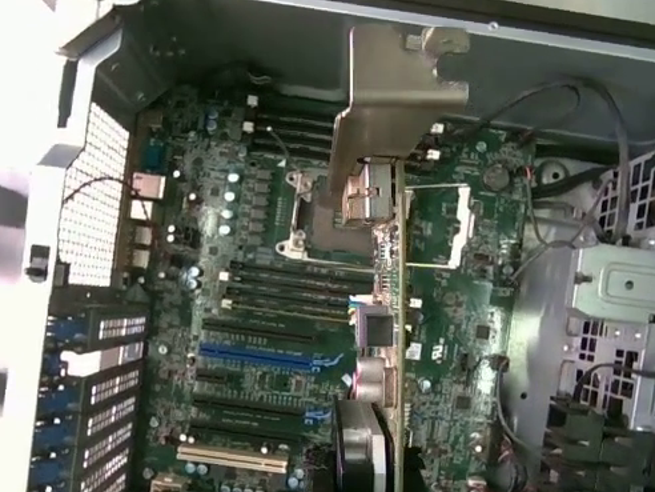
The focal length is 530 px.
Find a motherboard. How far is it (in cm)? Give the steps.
Position in the image: (260, 280)
Edge pixels: (130, 286), (510, 312)
Size in the image = √((510 − 130)² + (312 − 286)²) = 381 px
Real size ≈ 30.0 cm
Depth = focal length × real size ÷ size in the image = 530 × 30.0 ÷ 381 = 41.7 cm
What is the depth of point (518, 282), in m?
0.421
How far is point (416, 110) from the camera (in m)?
0.112
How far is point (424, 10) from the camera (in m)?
0.268
